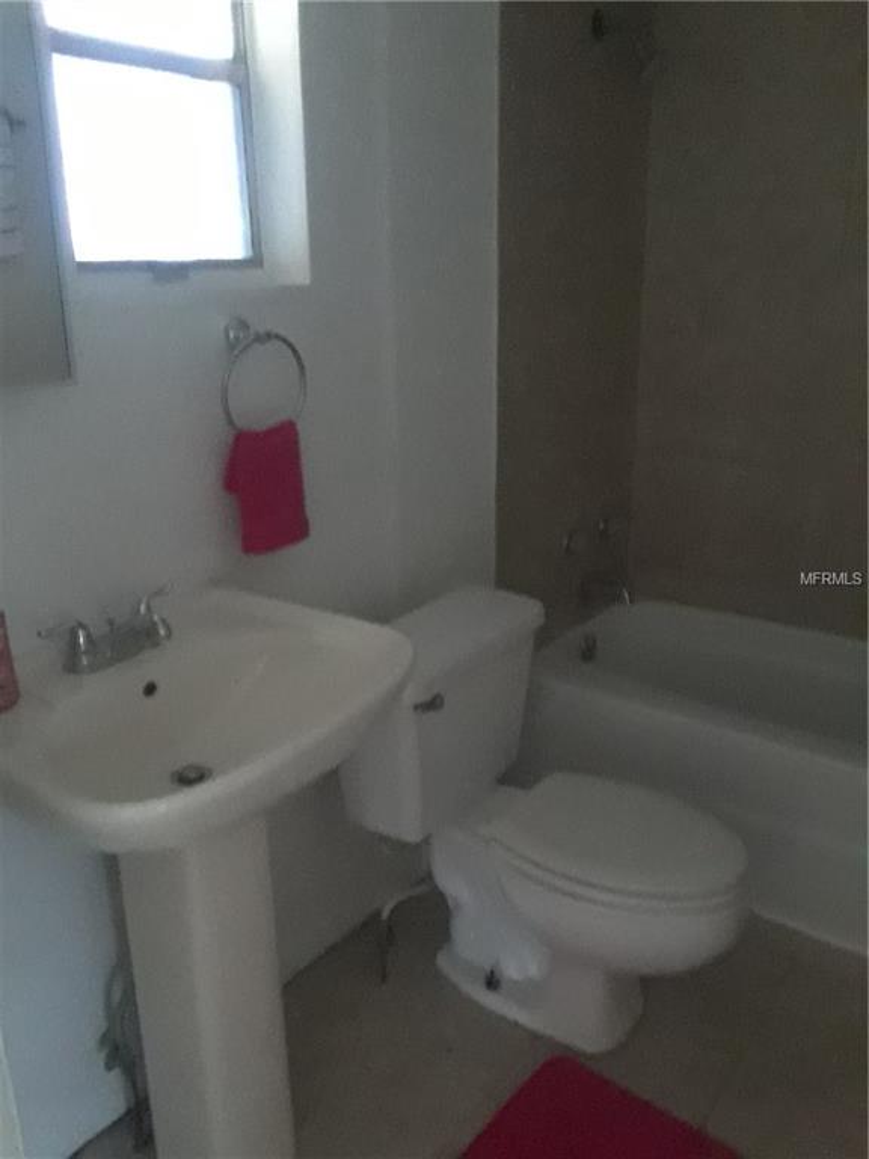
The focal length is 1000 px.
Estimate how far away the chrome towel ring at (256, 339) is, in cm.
159.5
